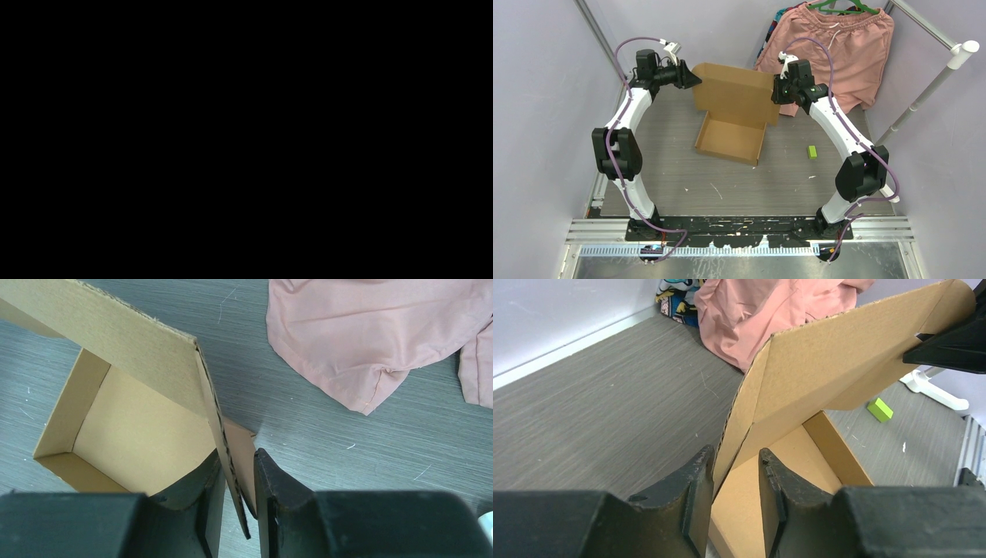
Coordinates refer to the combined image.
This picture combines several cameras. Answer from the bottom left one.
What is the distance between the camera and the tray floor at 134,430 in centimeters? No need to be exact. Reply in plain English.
The distance between the camera and the tray floor at 134,430 comes out to 39 cm.

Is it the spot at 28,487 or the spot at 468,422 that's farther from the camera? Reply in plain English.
Seen from the camera, of the spot at 28,487 and the spot at 468,422 the further one is the spot at 28,487.

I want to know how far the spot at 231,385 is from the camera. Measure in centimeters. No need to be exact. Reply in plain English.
The camera sees the spot at 231,385 at a depth of 37 cm.

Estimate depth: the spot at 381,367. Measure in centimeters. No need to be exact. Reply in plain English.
The picture puts the spot at 381,367 at a depth of 30 cm.

